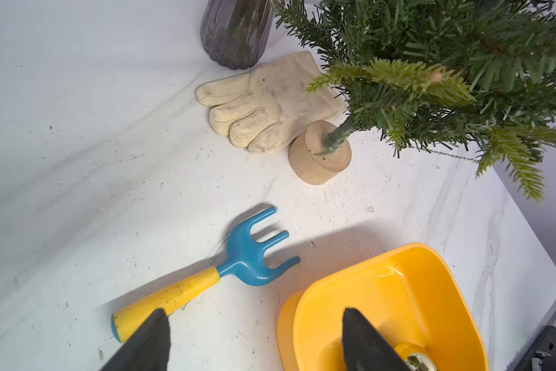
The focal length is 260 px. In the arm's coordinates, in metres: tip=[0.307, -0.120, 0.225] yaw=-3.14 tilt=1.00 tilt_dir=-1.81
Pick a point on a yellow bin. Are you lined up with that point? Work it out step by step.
Yellow bin: pixel (297, 308)
Going straight down, the gripper lands at: (189, 322)
Error right in the image ≈ 0.092 m
Error up in the image ≈ 0.012 m
Image right, in the arm's axes = (cos(yaw), sin(yaw)) = (cos(-3.14), sin(-3.14)) = (-1.000, -0.002)
Image up, in the arm's axes = (-sin(yaw), cos(yaw)) = (0.002, -1.000)
Move = error right × image right + error up × image up = 0.092 × (-1.000, -0.002) + 0.012 × (0.002, -1.000) = (-0.092, -0.012) m
New position = tip + move = (0.307, -0.120) + (-0.092, -0.012) = (0.215, -0.132) m
Length of the move = √((-0.092)² + (-0.012)²) = 0.093 m
Lined up (within 0.02 m)? 0.093 ≥ 0.02, so no
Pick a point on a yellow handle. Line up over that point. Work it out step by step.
Yellow handle: pixel (215, 271)
Going straight down, the gripper lands at: (189, 322)
Error right in the image ≈ 0.018 m
Error up in the image ≈ 0.045 m
Image right, in the arm's axes = (cos(yaw), sin(yaw)) = (cos(-3.14), sin(-3.14)) = (-1.000, -0.002)
Image up, in the arm's axes = (-sin(yaw), cos(yaw)) = (0.002, -1.000)
Move = error right × image right + error up × image up = 0.018 × (-1.000, -0.002) + 0.045 × (0.002, -1.000) = (-0.018, -0.045) m
New position = tip + move = (0.307, -0.120) + (-0.018, -0.045) = (0.289, -0.165) m
Length of the move = √((-0.018)² + (-0.045)²) = 0.048 m
Lined up to begin with (within 0.02 m)? 0.048 ≥ 0.02, so no
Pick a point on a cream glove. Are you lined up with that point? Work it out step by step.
Cream glove: pixel (268, 102)
Going straight down, the gripper lands at: (189, 322)
Error right in the image ≈ 0.081 m
Error up in the image ≈ 0.282 m
Image right, in the arm's axes = (cos(yaw), sin(yaw)) = (cos(-3.14), sin(-3.14)) = (-1.000, -0.002)
Image up, in the arm's axes = (-sin(yaw), cos(yaw)) = (0.002, -1.000)
Move = error right × image right + error up × image up = 0.081 × (-1.000, -0.002) + 0.282 × (0.002, -1.000) = (-0.080, -0.282) m
New position = tip + move = (0.307, -0.120) + (-0.080, -0.282) = (0.227, -0.402) m
Length of the move = √((-0.080)² + (-0.282)²) = 0.293 m
Lined up (within 0.02 m)? 0.293 ≥ 0.02, so no
